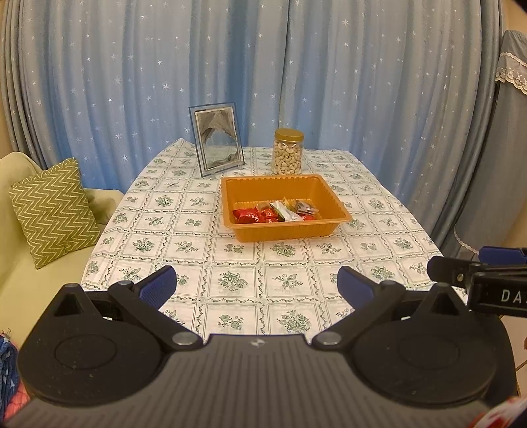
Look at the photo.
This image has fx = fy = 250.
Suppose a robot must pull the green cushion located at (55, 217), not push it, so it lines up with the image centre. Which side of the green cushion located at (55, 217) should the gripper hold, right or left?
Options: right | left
right
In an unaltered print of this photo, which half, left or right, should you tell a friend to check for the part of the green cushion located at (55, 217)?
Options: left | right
left
